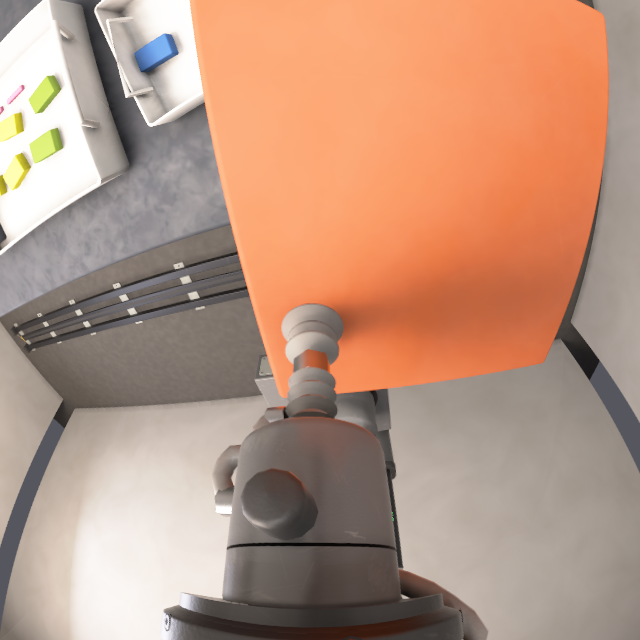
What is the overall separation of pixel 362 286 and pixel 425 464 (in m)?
1.666

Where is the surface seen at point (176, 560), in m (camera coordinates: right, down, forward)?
(-0.801, 1.343, 1.244)

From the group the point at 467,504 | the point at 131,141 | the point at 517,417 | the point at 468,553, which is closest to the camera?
the point at 131,141

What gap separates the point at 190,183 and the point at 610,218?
6.532 ft

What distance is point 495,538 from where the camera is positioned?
1053 millimetres

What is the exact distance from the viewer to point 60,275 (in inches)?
22.73

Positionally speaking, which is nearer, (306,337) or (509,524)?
(306,337)

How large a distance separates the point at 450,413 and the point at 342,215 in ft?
6.079

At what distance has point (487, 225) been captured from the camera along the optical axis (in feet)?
0.321

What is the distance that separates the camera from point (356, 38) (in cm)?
6.2

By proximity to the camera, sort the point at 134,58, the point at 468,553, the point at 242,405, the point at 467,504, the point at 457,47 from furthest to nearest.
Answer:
the point at 242,405 > the point at 467,504 > the point at 468,553 > the point at 134,58 > the point at 457,47

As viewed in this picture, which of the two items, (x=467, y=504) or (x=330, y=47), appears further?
(x=467, y=504)

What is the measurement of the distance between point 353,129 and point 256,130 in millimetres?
29

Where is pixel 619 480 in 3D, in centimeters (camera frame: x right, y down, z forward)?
(163.3, 87.5, 96.5)

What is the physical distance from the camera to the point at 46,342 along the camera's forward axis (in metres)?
1.784

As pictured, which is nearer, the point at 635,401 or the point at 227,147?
the point at 227,147

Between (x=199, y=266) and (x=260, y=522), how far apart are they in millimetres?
1553

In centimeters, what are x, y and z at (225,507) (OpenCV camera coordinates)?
(-2.5, 5.0, 7.0)

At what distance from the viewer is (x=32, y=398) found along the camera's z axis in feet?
6.358

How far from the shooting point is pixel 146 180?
46.7 centimetres

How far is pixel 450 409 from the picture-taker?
66.91 inches

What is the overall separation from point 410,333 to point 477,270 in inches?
1.51

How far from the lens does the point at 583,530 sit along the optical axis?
0.882 m
